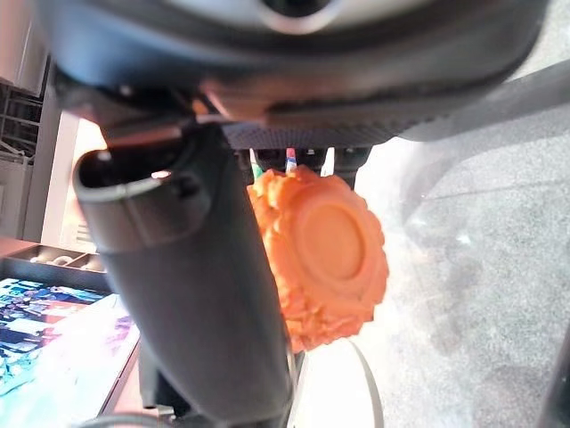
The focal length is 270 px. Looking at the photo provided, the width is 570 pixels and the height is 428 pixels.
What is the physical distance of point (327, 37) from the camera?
40mm

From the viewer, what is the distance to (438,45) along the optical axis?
1.65 inches

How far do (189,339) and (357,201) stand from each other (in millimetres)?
94

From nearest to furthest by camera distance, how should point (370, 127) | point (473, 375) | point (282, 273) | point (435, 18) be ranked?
point (435, 18)
point (370, 127)
point (282, 273)
point (473, 375)

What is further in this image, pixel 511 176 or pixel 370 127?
pixel 511 176

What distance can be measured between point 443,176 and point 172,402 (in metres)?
0.701

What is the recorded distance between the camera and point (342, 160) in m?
0.128

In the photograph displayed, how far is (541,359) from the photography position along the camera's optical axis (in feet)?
1.266

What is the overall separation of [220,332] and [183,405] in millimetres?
42

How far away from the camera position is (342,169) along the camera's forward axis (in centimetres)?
13.3

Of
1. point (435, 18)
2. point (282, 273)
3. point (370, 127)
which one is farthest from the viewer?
point (282, 273)

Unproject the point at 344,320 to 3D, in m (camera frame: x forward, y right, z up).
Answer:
(0.106, 0.024, -0.038)

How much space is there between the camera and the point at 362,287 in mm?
112

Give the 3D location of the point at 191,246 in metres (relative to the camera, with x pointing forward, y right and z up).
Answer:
(0.051, -0.018, -0.004)

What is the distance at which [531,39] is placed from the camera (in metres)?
0.045

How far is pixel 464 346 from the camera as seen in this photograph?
1.664 feet

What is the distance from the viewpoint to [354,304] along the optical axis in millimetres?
109

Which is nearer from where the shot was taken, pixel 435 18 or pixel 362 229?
pixel 435 18

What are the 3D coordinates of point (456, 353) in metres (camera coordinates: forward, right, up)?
(0.520, 0.336, -0.253)

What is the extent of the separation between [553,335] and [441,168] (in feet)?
1.287

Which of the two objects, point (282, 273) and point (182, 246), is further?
point (282, 273)

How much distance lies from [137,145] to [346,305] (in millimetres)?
91

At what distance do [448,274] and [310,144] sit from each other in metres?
0.617
